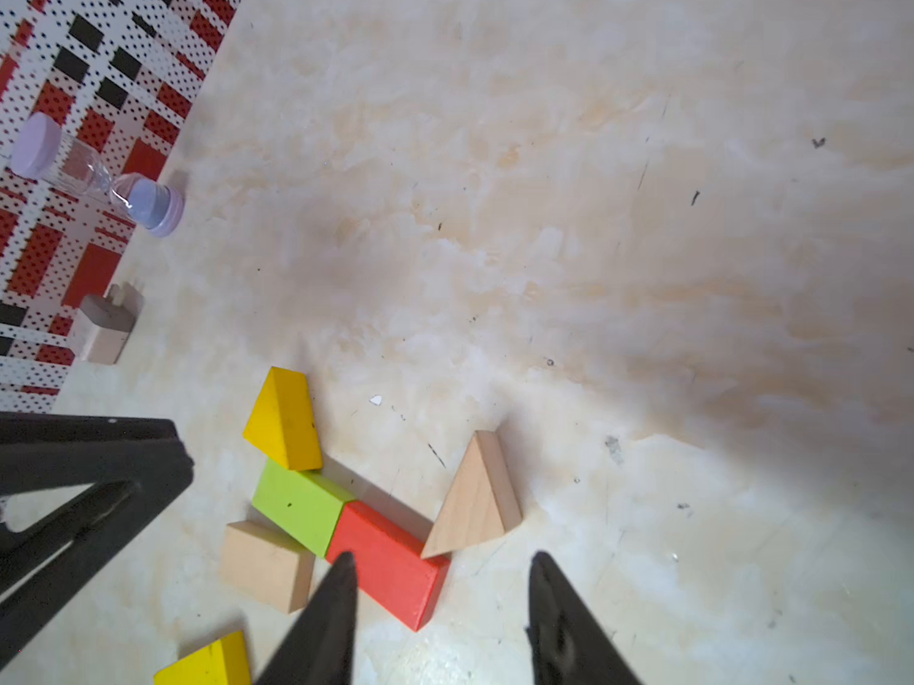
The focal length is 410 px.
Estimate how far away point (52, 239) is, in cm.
41.0
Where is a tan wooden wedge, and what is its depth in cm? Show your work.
Location: (474, 501)
Opposite edges: (449, 490), (520, 521)
Span in pixels = sqrt((520 - 449)**2 + (521 - 490)**2) = 77 px
Actual span ~ 3.5 cm
Depth = focal length * actual span / span in pixels = 410 * 3.5 / 77 = 18.6 cm
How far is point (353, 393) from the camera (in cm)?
24.6
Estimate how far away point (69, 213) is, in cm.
41.4
